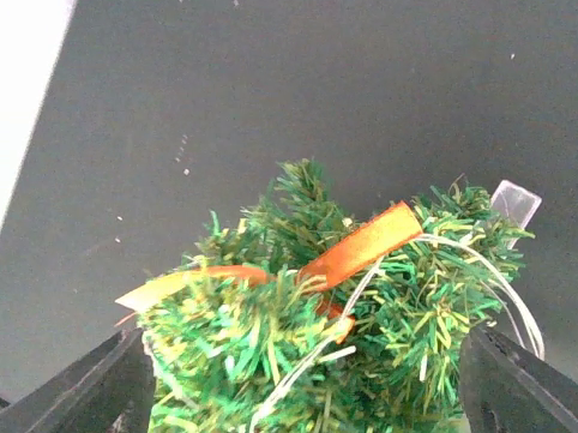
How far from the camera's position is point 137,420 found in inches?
3.56

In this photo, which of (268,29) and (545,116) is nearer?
(545,116)

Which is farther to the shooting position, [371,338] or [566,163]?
[566,163]

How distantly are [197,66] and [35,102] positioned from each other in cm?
32.3

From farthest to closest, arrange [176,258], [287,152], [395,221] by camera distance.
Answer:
1. [176,258]
2. [287,152]
3. [395,221]

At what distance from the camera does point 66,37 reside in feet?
2.119

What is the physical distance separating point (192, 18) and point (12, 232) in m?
0.366

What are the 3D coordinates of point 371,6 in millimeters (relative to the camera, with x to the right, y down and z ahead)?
(83, -212, 461)

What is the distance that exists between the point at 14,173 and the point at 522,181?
63.6cm

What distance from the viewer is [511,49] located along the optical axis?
39.9 cm

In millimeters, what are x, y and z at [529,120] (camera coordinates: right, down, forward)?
(201, -80, 385)

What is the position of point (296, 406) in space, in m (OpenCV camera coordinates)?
(0.003, 0.070, 0.178)

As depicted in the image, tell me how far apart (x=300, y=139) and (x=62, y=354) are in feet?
1.217

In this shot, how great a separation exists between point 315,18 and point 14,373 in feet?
1.797

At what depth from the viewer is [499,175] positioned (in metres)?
0.388

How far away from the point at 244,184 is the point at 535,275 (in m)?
0.280

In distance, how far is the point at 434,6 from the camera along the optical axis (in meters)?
0.434

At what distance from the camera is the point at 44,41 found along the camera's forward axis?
0.695m

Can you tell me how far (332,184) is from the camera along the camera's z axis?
1.470ft

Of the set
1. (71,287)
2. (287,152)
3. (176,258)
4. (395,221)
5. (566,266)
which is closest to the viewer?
(395,221)

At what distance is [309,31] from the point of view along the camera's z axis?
485 millimetres

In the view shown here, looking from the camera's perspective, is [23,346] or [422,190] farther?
[23,346]

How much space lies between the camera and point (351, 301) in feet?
0.598
